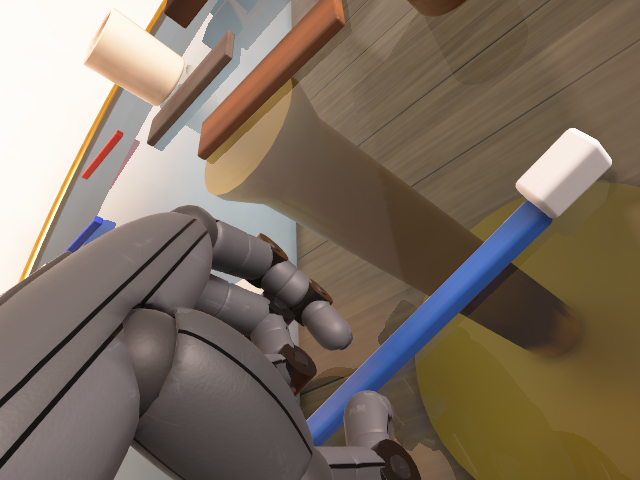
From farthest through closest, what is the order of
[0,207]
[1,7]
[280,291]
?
[1,7]
[0,207]
[280,291]

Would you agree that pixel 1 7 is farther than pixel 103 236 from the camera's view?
Yes

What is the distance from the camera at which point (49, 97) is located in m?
1.103

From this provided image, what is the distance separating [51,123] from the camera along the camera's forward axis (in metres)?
1.074

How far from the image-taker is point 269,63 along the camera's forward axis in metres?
0.332

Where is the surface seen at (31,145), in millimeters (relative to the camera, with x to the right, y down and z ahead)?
(-609, -199, 1013)

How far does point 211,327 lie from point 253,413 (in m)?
0.016

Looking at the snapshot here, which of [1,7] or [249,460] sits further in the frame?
[1,7]

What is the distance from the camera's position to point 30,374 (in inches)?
2.37

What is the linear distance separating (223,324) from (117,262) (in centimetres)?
2.2

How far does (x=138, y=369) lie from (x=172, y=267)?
25 millimetres

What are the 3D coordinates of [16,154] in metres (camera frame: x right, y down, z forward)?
(-0.619, -0.174, 0.979)

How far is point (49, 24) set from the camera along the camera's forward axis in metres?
1.206

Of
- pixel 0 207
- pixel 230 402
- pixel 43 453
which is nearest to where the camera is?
pixel 43 453

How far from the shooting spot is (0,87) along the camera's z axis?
102.5cm

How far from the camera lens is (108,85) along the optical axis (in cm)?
125.3

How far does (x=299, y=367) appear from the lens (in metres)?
0.132

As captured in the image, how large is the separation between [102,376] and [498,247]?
11.2 centimetres

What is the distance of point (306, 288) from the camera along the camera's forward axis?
0.156m

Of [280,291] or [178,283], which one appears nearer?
[178,283]

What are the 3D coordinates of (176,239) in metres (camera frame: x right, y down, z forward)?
(-0.030, 0.000, 0.100)
